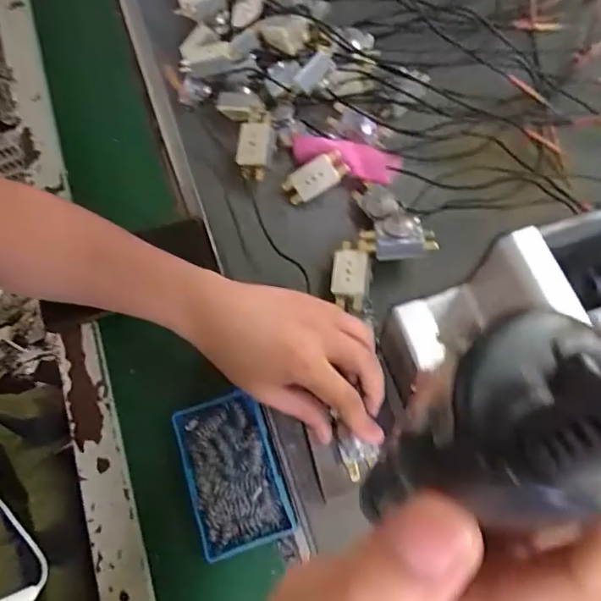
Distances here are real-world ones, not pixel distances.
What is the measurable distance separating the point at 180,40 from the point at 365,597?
1.766 ft

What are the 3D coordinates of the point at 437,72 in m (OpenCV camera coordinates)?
(0.131, -0.218, 0.484)

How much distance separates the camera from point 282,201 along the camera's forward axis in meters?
0.471

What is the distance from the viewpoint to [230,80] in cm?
48.1

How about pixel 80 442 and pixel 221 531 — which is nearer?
pixel 221 531

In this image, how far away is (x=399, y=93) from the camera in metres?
0.461

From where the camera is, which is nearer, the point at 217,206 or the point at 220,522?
the point at 220,522

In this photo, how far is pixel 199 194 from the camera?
1.615 feet

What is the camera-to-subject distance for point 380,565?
10.5cm

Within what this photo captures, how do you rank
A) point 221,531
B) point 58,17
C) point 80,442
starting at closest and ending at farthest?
1. point 221,531
2. point 80,442
3. point 58,17

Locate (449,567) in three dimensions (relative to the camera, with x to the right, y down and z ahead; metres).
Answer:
(0.030, 0.053, 0.101)

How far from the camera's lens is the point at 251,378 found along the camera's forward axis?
347 millimetres

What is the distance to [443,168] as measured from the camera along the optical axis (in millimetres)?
483

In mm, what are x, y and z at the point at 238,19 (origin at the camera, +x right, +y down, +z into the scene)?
(-63, -285, 515)

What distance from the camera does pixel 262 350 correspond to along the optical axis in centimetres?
33.3

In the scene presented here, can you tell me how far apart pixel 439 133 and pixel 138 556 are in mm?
442

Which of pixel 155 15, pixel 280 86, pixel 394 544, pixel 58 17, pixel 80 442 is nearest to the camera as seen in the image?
pixel 394 544

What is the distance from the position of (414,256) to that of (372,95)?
17.1 cm

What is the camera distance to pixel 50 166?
1.725 ft

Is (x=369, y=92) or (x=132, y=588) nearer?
(x=132, y=588)

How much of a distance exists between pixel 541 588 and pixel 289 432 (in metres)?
0.296

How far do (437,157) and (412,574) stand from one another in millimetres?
438

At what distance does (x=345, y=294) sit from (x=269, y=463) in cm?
14.7
